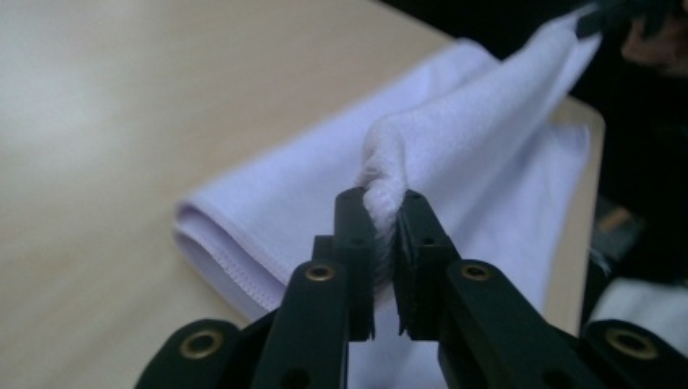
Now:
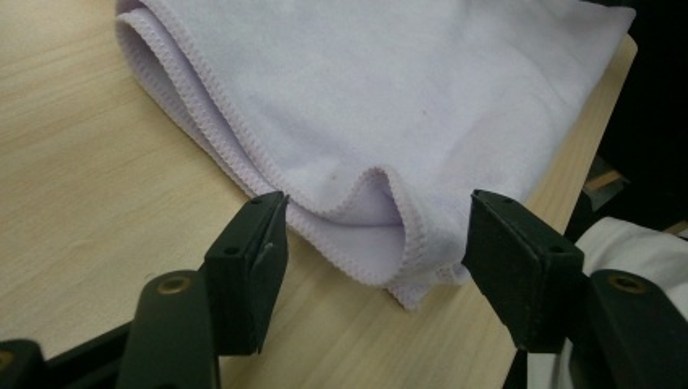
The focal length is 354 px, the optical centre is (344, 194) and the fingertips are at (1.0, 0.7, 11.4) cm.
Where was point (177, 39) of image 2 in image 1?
[235, 237]
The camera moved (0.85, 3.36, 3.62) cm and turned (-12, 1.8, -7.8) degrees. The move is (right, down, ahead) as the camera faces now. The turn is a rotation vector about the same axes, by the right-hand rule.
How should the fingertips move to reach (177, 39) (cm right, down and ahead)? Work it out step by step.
Same point in image 1: (235, 237)
Lens distortion: small
With the camera's turn undone = (235, 237) rotated by (12, -1.8, 7.8) degrees = (223, 147)
Shift in y = 147 − 39 = 108 px
Pixels from centre = 147 − 194 = -47 px
Depth = (focal length × move down − pixels from centre × move ahead) ÷ shift = (354 × 3.36 − (-47) × 3.62) ÷ 108 = (1189.44 − (-170.14)) ÷ 108 = 1359.58 ÷ 108 = 12.6 cm
Right of the camera = (x − centre x) × depth ÷ focal length = (177 − 344) × 12.6 ÷ 354 = -5.9 cm
Down from the camera = (y − centre y) × depth ÷ focal length = (39 − 194) × 12.6 ÷ 354 = -5.5 cm
From the fingertips = (right, down, depth) − fingertips = (-5.9, -5.5, 12.6) − (1.0, 0.7, 11.4) = (-6.9, -6.2, 1.2) cm
If I closed now, would that point be between the fingertips? no
